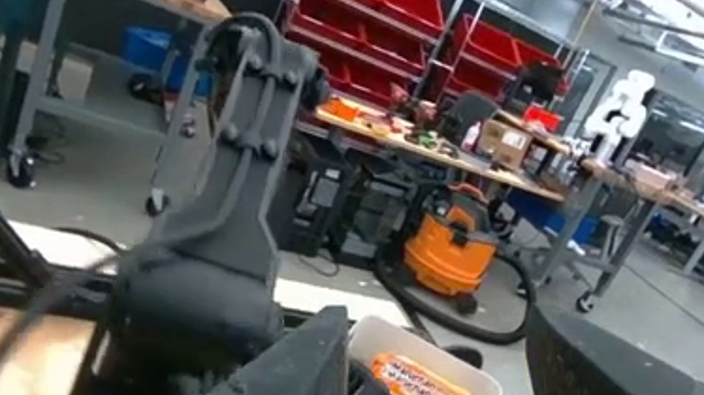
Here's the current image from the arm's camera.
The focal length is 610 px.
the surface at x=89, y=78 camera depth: 3.0m
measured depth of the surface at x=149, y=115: 2.9m
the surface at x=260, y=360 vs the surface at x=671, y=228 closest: The surface at x=260, y=360
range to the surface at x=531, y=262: 4.0m
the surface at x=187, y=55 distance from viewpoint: 3.4m
